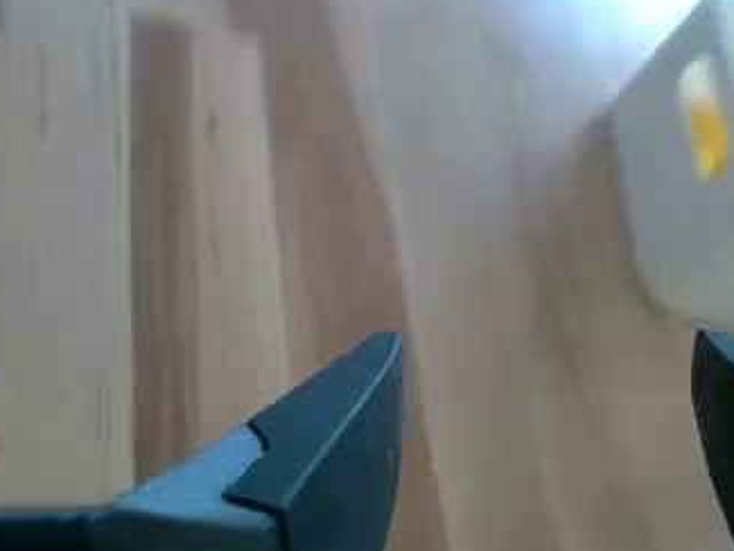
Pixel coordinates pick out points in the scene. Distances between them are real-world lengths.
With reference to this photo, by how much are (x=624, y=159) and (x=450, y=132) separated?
96 mm

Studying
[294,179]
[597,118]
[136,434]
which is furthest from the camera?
[597,118]

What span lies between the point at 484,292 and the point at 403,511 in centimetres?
8.5

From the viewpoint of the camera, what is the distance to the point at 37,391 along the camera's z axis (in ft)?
0.64

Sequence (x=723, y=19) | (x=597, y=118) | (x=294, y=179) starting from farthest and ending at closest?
1. (x=597, y=118)
2. (x=723, y=19)
3. (x=294, y=179)

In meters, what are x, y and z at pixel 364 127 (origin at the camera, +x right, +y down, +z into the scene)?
(0.000, -0.056, 0.281)

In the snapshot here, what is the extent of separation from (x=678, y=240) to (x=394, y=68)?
0.456ft

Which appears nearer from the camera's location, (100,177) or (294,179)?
(100,177)

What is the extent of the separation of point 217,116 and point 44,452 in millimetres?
119

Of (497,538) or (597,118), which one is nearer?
(497,538)

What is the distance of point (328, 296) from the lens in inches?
9.51

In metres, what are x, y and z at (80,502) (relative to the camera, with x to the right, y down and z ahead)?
(-0.066, 0.053, 0.189)

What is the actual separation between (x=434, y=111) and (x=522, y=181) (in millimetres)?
47

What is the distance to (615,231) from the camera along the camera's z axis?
0.32m

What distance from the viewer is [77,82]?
23.9 cm

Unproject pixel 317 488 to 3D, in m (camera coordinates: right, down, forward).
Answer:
(-0.004, 0.019, 0.070)

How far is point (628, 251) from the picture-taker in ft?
1.03

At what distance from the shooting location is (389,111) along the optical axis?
28.9cm

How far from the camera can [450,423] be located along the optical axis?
0.788ft

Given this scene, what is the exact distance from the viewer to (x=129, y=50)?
0.25 metres

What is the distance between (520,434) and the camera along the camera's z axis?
25.0 cm

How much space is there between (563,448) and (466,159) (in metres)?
0.12
